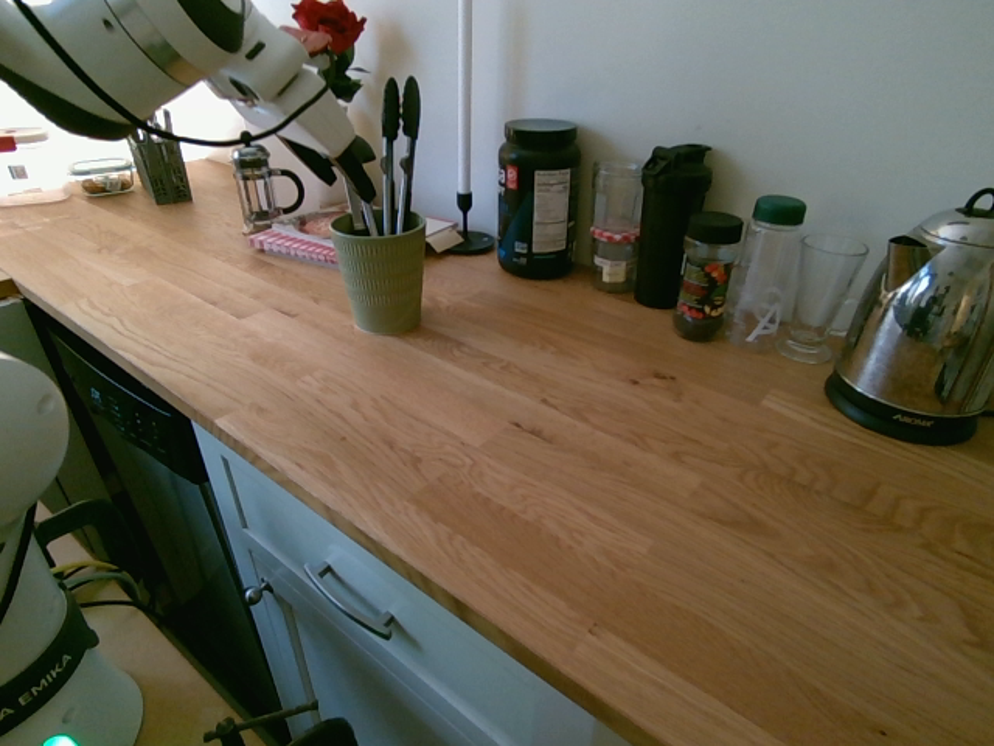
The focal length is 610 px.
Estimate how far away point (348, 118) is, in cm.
60.6
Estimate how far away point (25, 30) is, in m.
0.464
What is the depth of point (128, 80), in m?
0.477
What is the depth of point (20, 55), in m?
0.461
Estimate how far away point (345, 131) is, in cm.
60.9
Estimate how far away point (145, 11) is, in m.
0.444
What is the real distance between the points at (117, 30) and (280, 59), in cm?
13.7
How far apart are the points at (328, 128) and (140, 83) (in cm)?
16.4
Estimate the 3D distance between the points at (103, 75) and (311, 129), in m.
0.171
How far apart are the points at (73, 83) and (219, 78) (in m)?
0.130
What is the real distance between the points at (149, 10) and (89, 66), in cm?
7.1
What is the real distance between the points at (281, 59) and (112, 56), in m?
0.140
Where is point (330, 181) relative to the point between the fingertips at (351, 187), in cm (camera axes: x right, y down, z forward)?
-3.2, -1.4, 1.9
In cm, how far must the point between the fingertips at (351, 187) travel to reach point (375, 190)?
4.7
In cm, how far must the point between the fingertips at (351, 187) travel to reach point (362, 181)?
5.8
